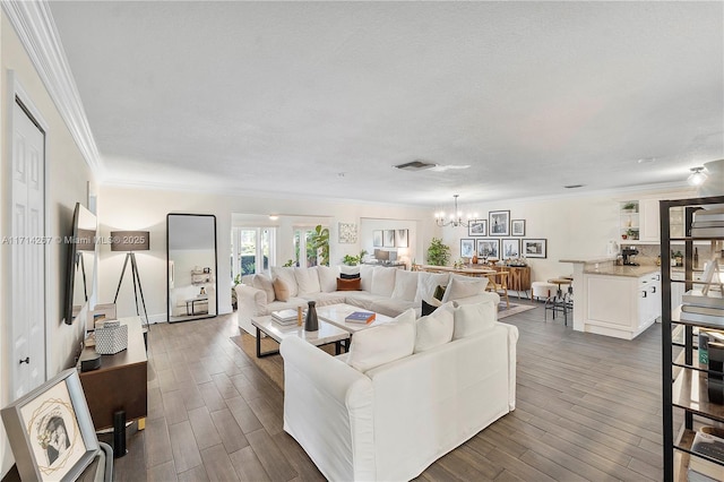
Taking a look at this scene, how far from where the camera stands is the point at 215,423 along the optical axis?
2.59m

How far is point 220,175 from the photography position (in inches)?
194

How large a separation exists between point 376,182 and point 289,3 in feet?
14.1

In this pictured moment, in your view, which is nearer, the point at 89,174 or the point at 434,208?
the point at 89,174

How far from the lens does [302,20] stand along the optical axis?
1.48 m

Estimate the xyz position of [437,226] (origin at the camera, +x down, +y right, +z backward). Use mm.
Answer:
(-432, 2298, -10023)

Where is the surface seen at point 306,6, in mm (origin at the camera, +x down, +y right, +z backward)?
(-991, -236, -1386)

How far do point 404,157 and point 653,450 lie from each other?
10.8ft

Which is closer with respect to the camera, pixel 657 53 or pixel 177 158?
pixel 657 53

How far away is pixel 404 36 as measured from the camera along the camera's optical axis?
62.7 inches

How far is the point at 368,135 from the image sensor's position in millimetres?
3094

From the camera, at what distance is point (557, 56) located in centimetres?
175

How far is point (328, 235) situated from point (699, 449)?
22.2ft

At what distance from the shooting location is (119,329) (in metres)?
2.66

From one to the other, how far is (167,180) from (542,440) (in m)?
5.78

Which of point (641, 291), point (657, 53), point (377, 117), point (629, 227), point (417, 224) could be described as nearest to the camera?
point (657, 53)

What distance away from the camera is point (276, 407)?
9.25 feet

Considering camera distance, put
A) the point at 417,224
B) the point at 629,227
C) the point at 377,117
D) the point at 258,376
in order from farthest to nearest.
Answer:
the point at 417,224 → the point at 629,227 → the point at 258,376 → the point at 377,117

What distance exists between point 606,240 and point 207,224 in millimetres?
7885

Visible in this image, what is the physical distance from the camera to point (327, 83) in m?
2.07

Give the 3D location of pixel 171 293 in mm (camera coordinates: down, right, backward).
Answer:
(917, -3322, -5719)

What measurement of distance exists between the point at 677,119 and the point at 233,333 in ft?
18.7

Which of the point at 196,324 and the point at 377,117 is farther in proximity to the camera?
the point at 196,324
